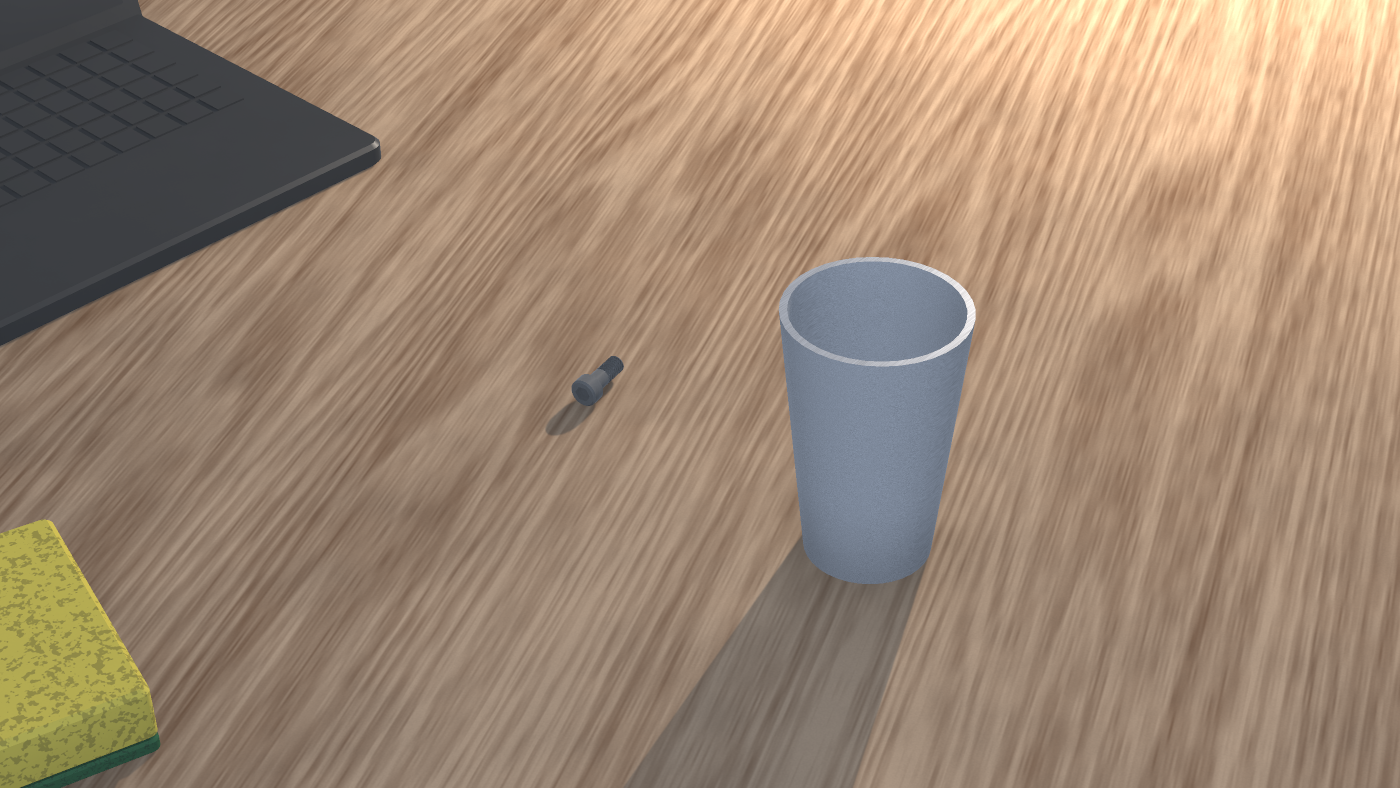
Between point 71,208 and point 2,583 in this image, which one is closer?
point 2,583

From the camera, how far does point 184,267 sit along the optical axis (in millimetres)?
1061

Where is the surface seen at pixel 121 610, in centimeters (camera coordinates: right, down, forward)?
(-21.7, 8.1, 86.8)

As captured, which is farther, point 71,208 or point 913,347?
point 71,208

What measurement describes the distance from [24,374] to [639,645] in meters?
0.320

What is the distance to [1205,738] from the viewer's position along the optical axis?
2.652ft

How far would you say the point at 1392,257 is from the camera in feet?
3.475

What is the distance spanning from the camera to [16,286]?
1028mm

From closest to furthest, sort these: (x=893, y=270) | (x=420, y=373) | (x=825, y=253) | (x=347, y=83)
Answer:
(x=893, y=270) < (x=420, y=373) < (x=825, y=253) < (x=347, y=83)

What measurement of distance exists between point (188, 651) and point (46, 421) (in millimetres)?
166

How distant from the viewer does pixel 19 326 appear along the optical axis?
1.012 m

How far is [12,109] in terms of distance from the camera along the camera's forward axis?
3.798ft

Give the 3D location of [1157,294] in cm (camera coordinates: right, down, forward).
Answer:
(20.5, -4.5, 103.6)

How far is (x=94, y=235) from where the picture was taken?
3.484 ft

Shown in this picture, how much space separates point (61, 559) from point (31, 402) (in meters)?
0.149

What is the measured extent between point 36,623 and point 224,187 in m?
0.330

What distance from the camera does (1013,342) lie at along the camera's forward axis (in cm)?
100.6
